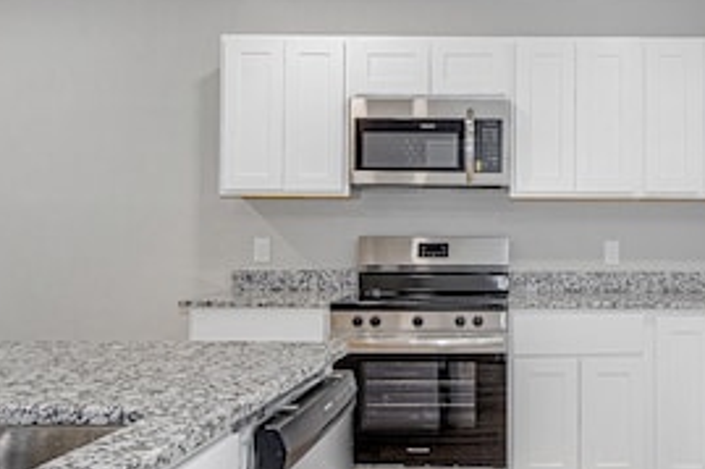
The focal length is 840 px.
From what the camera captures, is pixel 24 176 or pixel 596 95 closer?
pixel 596 95

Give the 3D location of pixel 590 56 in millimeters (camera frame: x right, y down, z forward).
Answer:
(1117, -840, 3793)

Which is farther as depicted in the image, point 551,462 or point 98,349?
point 551,462

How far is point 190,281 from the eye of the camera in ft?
15.3

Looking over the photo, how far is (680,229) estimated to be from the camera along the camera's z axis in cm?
409

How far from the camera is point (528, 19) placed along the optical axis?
167 inches

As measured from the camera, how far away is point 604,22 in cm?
416

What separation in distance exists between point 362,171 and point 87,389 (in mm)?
2455

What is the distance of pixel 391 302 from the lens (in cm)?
395

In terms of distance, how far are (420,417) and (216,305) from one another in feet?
3.37

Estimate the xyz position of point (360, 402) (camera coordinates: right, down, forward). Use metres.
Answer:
(0.05, 0.73, 3.75)

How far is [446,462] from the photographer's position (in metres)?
3.66

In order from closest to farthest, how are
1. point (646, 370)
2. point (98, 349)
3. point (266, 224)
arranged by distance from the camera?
point (98, 349) < point (646, 370) < point (266, 224)

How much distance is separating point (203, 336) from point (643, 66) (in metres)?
2.33

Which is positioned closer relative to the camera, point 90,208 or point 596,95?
point 596,95

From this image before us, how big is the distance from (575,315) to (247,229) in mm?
1806

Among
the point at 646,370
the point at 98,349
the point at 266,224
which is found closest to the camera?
the point at 98,349

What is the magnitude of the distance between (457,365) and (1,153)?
2730 mm

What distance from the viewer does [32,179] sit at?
15.9 ft

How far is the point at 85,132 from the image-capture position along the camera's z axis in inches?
188

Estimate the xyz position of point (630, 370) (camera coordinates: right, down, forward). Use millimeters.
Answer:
(1230, 609, 3586)

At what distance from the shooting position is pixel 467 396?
11.9 ft

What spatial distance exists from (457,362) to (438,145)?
1001 millimetres
